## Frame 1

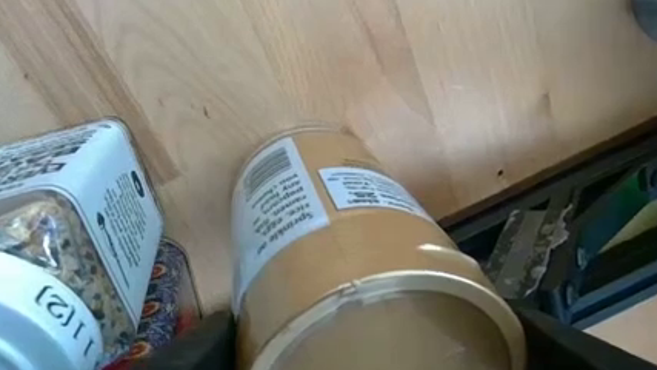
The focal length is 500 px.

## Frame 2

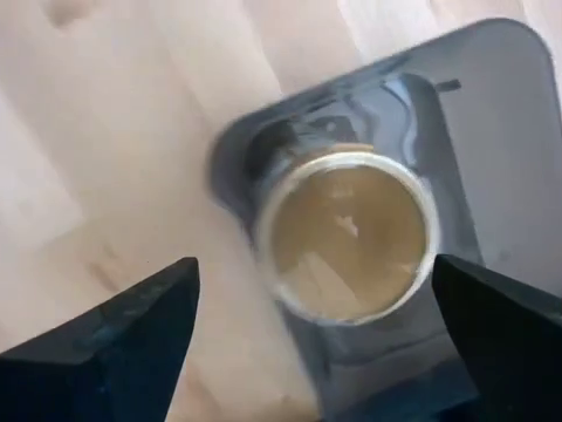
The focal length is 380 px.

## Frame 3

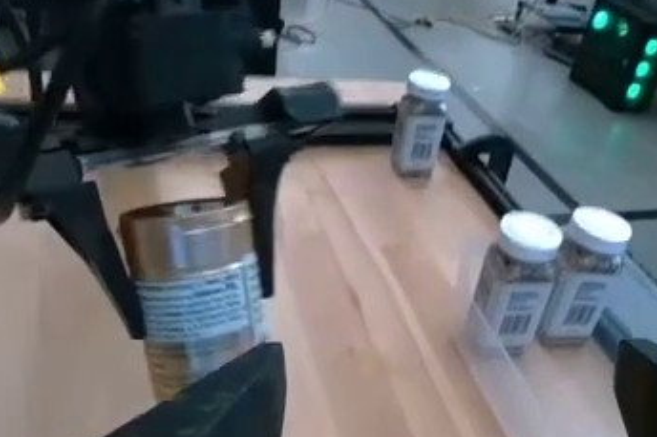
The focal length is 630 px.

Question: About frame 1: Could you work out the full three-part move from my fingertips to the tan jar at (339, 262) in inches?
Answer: 0.4 in to the left, 0.9 in up and 0.5 in back in the gripper frame.

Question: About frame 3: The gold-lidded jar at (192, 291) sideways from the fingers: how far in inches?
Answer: About 3.7 in to the left.

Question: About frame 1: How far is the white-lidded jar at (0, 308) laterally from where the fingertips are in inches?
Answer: About 2.5 in to the left.

